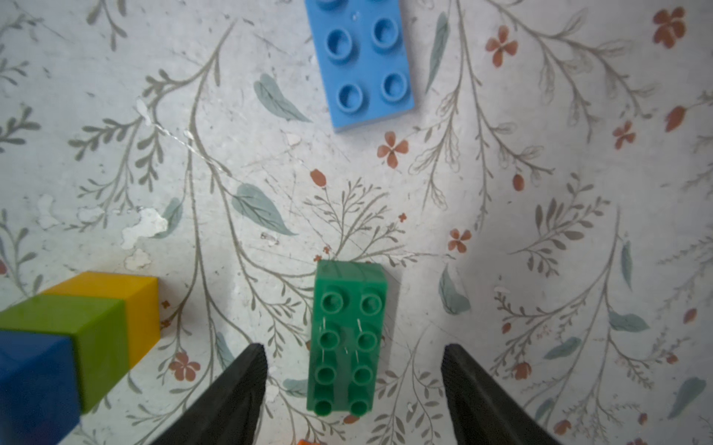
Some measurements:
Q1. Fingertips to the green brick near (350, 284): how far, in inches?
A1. 1 inch

